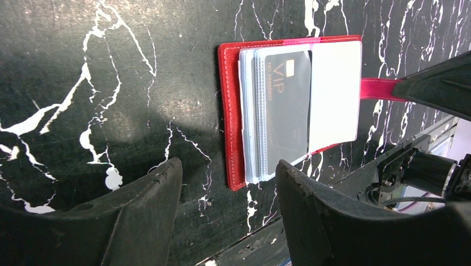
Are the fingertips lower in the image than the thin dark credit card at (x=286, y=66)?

yes

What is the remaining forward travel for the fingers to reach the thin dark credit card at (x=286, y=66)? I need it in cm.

6.0

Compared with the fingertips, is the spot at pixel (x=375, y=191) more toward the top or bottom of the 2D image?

bottom

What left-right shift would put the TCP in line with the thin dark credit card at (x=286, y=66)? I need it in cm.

right by 4.1

